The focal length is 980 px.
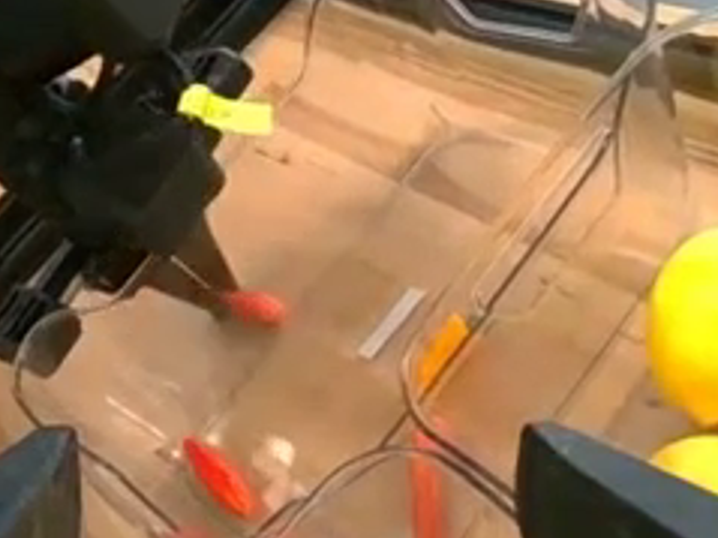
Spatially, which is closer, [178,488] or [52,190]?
[52,190]

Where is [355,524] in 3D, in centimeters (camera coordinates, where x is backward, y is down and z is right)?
(-40.4, 10.5, -0.2)

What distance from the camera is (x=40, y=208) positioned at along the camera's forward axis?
1.369 feet

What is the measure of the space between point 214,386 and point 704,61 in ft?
0.88

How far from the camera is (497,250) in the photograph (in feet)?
1.50

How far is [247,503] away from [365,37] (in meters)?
0.30

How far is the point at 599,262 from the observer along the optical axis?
427 millimetres

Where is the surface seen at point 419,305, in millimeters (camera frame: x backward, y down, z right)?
(-459, 17, 26)

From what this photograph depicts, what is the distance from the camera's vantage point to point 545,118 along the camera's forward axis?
1.613 ft

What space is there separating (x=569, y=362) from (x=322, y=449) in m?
0.11

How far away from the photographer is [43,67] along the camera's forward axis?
36.6 cm

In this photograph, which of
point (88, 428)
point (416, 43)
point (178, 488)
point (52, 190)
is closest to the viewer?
point (52, 190)

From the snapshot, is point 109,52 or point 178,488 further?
point 178,488

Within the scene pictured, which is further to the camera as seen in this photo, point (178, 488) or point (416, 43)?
point (416, 43)

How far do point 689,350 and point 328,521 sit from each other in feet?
0.53

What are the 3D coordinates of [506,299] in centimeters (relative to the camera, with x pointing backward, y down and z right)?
(-43.8, 1.3, 6.2)

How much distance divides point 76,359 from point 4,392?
0.05m

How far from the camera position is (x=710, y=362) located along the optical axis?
33.0cm

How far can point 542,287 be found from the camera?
1.419 feet

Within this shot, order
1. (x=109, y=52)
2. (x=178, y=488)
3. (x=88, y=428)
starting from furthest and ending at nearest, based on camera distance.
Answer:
(x=88, y=428), (x=178, y=488), (x=109, y=52)

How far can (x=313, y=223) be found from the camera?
0.53m

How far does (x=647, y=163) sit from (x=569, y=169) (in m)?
0.03

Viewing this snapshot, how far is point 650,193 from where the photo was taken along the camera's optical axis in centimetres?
43.6
